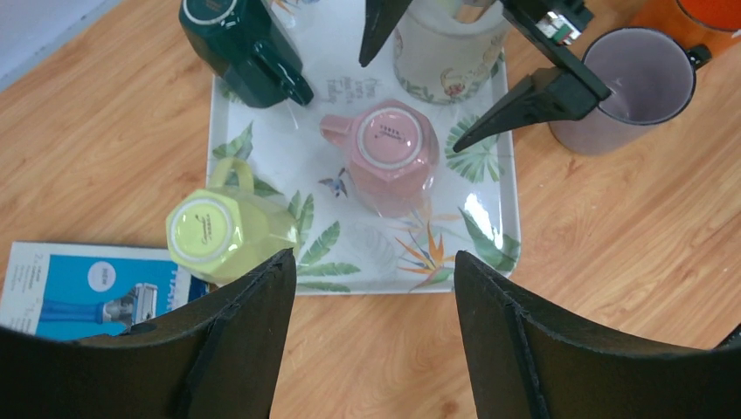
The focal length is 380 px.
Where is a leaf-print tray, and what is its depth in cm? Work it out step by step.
Location: (369, 253)
Edge pixels: (209, 147), (512, 147)
Span in the image = 512 - 209 = 303 px
Actual span: about 30.8 cm
Distance = focal length * actual span / span in the image = 380 * 30.8 / 303 = 38.6 cm
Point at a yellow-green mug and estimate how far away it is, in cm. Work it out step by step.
Location: (230, 229)
Edge pixels: (186, 268), (266, 199)
Span in the image = sqrt((266 - 186)^2 + (268 - 199)^2) = 106 px
Actual span: about 8.1 cm
Distance = focal length * actual span / span in the image = 380 * 8.1 / 106 = 29.0 cm
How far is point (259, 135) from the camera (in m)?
0.40
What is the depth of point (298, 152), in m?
0.40
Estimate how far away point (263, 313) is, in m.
0.10
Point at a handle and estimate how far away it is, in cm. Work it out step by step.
Location: (294, 85)
Edge pixels: (254, 45), (309, 101)
Span in the image = sqrt((309 - 254)^2 + (101 - 45)^2) = 78 px
Actual span: about 6.9 cm
Distance = focal length * actual span / span in the image = 380 * 6.9 / 78 = 33.6 cm
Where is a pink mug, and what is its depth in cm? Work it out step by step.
Location: (387, 140)
Edge pixels: (349, 175), (431, 126)
Span in the image = sqrt((431 - 349)^2 + (175 - 126)^2) = 96 px
Actual span: about 7.2 cm
Distance = focal length * actual span / span in the image = 380 * 7.2 / 96 = 28.5 cm
